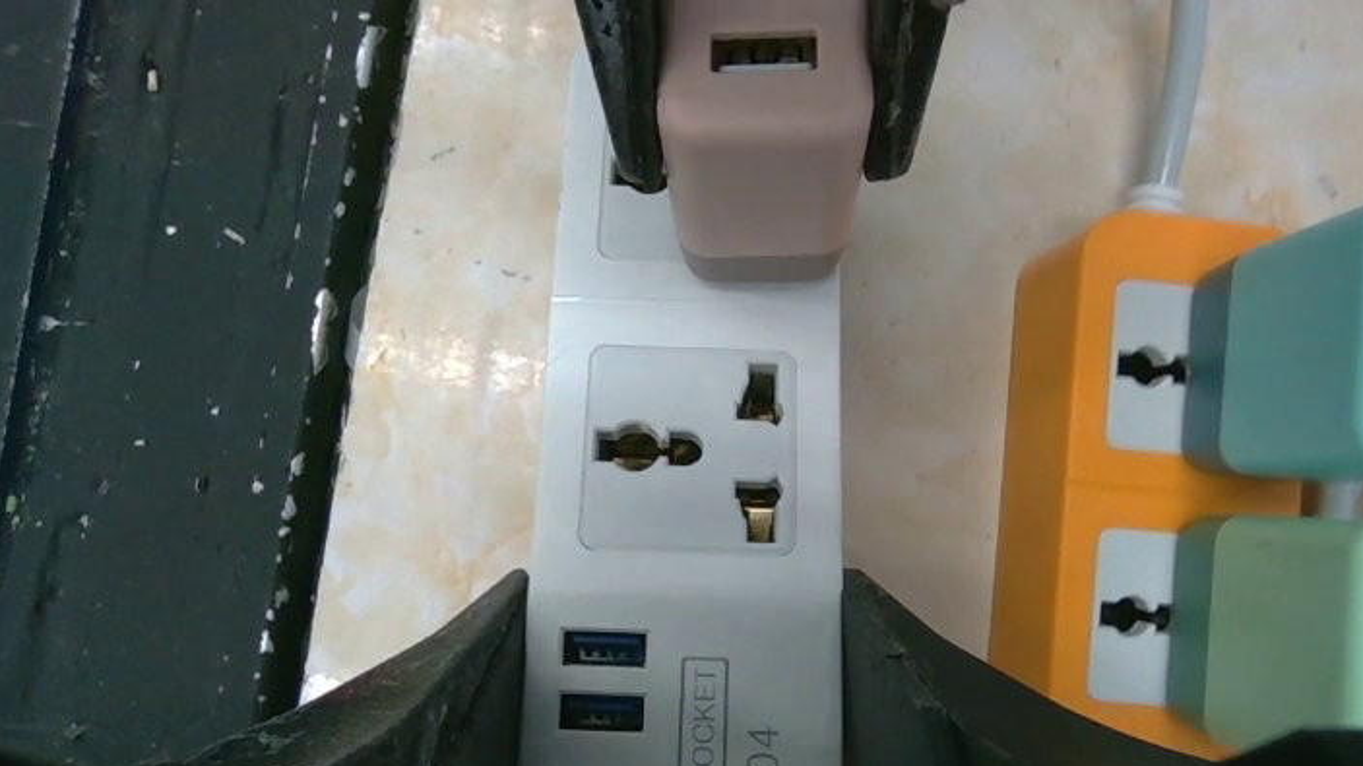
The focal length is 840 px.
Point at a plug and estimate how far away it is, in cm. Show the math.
Location: (766, 72)
Edges: (662, 140), (865, 140)
Apparent size = 865 − 662 = 203 px
True size ≈ 2.4 cm
Distance = focal length × true size ÷ apparent size = 840 × 2.4 ÷ 203 = 9.9 cm
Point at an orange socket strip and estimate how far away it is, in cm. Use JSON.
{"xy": [1086, 485], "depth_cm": 16.1}
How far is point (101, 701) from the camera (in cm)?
18.0
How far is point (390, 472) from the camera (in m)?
0.187
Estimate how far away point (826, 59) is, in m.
0.098
